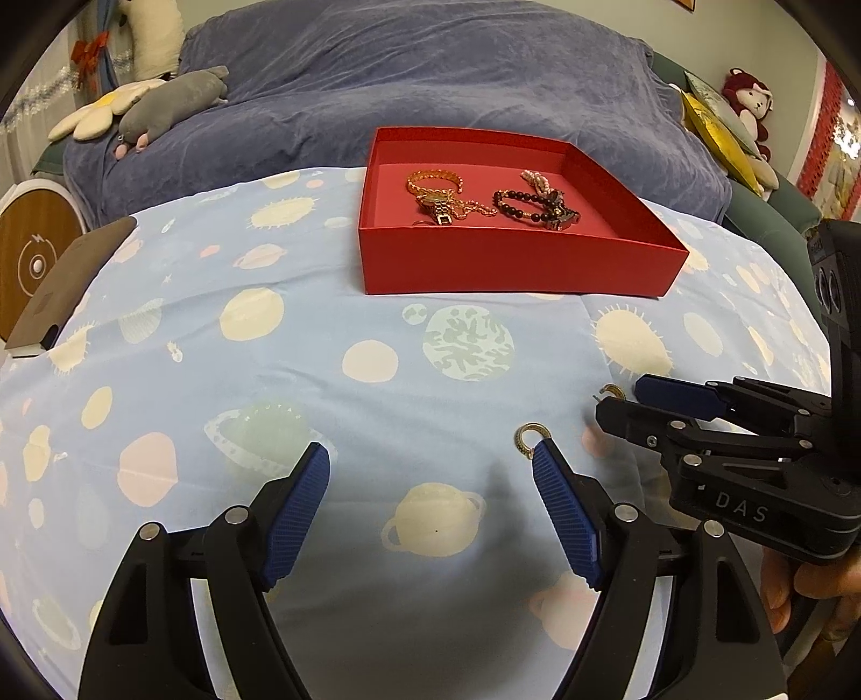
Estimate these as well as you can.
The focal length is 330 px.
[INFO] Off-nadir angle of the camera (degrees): 38 degrees
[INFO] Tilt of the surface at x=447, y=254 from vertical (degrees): 2 degrees
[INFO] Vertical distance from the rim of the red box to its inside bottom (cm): 4.7 cm
